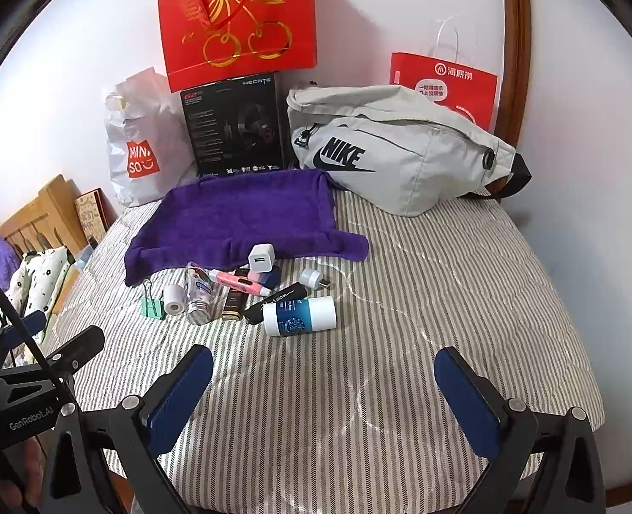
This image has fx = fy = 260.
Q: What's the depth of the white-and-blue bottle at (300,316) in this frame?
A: Its depth is about 26.1 cm.
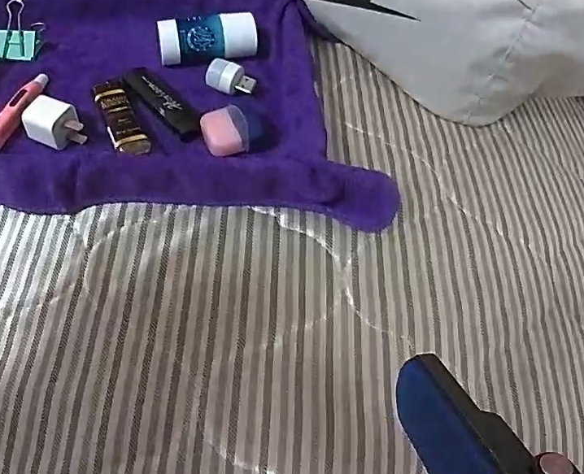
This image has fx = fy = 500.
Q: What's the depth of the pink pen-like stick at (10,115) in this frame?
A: Its depth is about 30.6 cm.
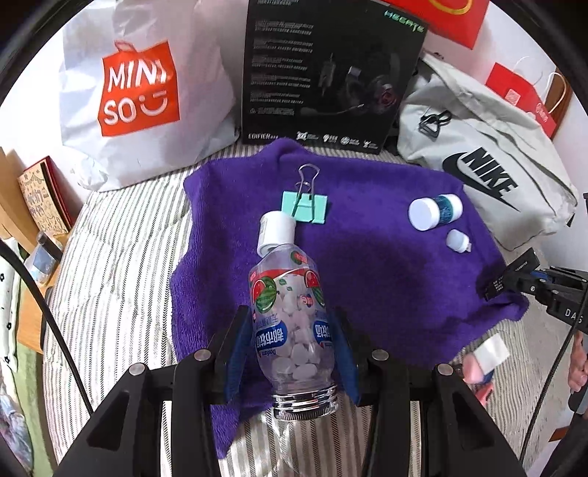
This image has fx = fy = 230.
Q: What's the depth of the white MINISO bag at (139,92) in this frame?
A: Its depth is about 11.9 cm.
